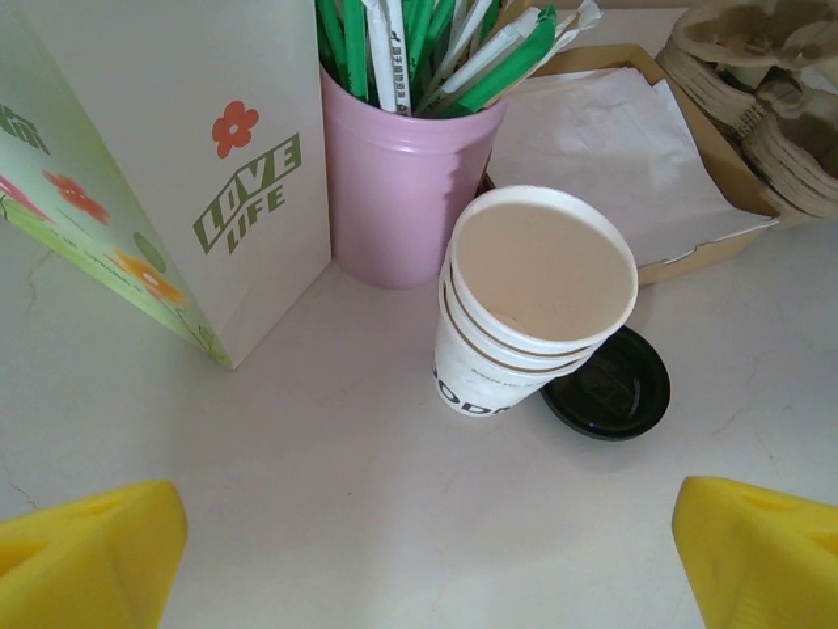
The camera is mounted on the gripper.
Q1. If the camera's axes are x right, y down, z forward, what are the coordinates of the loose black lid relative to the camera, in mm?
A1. (135, 52, 359)

